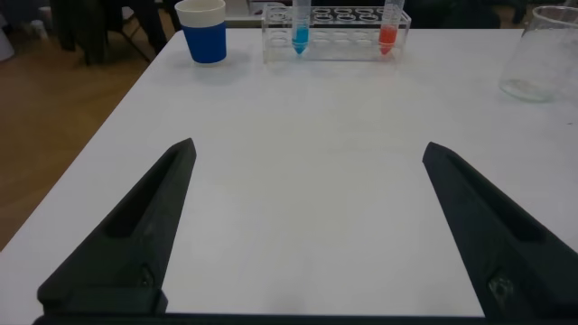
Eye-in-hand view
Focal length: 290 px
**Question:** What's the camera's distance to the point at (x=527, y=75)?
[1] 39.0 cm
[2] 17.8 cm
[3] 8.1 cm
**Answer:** 1

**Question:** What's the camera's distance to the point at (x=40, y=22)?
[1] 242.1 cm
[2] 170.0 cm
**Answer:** 1

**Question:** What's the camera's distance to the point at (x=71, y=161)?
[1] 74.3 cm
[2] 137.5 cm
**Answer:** 2

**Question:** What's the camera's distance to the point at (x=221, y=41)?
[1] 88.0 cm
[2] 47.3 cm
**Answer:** 2

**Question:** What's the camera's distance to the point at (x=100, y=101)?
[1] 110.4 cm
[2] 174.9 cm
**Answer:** 2

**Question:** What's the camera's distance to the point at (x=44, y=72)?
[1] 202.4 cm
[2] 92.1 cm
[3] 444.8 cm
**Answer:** 1

